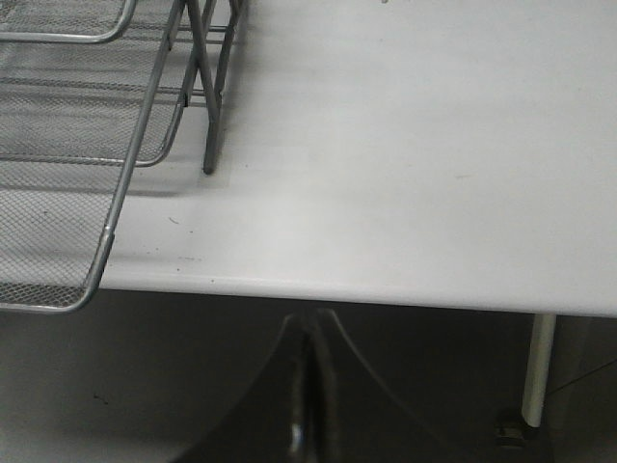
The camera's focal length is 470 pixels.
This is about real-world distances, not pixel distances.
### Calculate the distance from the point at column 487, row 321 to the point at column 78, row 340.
94.0 centimetres

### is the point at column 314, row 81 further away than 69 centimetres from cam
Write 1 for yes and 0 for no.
0

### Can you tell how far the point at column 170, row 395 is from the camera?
105.6 centimetres

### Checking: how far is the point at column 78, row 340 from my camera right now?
112.9 centimetres

